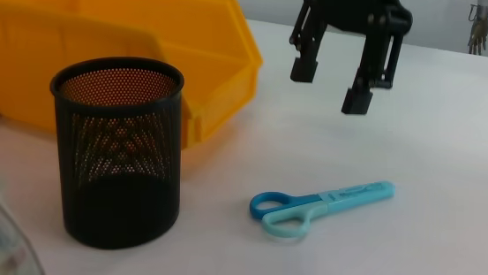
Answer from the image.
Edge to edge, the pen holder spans 7.5 cm.
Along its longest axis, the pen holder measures 12.8 cm.
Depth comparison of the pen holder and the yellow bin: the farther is the yellow bin.
